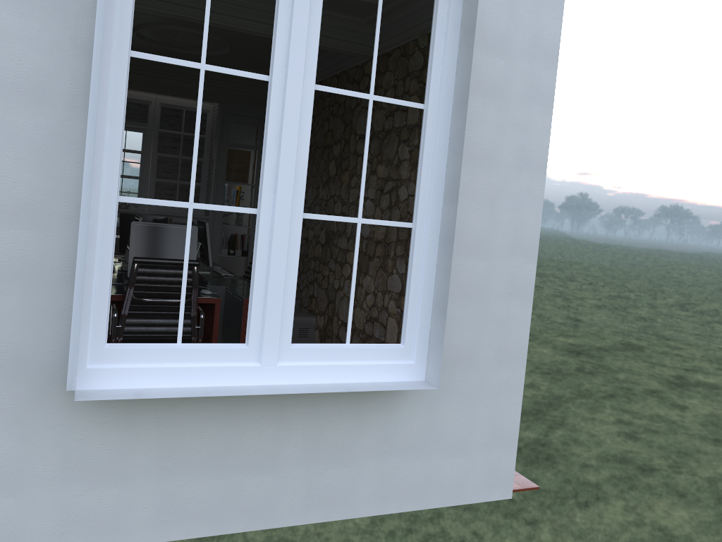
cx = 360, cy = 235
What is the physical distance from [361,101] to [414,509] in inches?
139

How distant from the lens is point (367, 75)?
548 centimetres

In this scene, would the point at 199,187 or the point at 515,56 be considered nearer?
the point at 515,56

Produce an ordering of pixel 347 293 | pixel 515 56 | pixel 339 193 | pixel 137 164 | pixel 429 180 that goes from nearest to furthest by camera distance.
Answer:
pixel 429 180
pixel 515 56
pixel 347 293
pixel 339 193
pixel 137 164

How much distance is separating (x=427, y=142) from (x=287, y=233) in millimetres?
785

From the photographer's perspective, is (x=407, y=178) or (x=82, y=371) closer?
(x=82, y=371)

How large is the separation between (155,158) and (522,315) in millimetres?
6064

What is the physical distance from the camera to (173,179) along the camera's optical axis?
321 inches

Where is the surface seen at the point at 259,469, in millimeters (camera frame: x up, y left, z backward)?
(-1036, 452, -2772)

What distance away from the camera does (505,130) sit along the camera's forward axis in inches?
125

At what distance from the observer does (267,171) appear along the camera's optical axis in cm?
257

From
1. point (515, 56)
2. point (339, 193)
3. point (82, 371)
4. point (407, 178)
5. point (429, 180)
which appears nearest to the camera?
point (82, 371)

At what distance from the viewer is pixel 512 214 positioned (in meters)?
3.24

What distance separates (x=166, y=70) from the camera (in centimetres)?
761

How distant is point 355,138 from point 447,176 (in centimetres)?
285

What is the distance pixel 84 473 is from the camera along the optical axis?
8.13ft

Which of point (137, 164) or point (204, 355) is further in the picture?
point (137, 164)

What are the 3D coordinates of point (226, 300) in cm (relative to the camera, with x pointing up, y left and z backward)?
(-52, 109, -507)

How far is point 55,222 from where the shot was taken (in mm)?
2370

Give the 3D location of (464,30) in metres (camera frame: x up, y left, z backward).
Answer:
(0.93, -0.47, -2.83)

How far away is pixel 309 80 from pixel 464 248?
1.15 meters

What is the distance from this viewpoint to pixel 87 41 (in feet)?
7.77

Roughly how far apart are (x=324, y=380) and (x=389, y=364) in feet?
1.04
